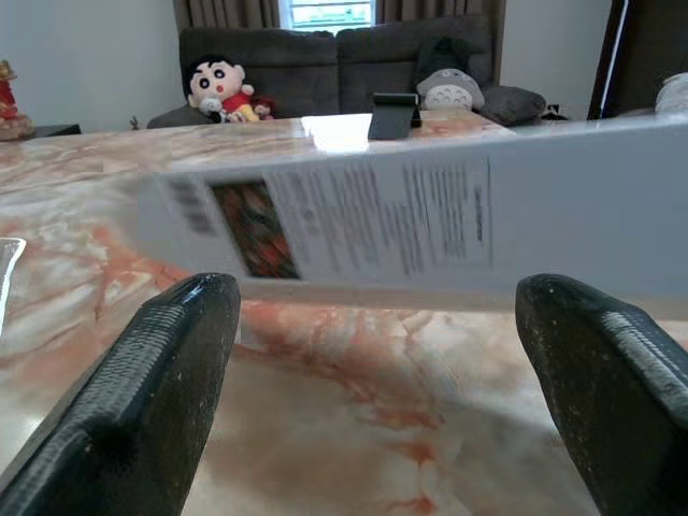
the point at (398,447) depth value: 179 mm
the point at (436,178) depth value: 153 mm
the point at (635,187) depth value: 131 mm
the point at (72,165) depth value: 625 mm
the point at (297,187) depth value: 174 mm
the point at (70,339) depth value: 254 mm
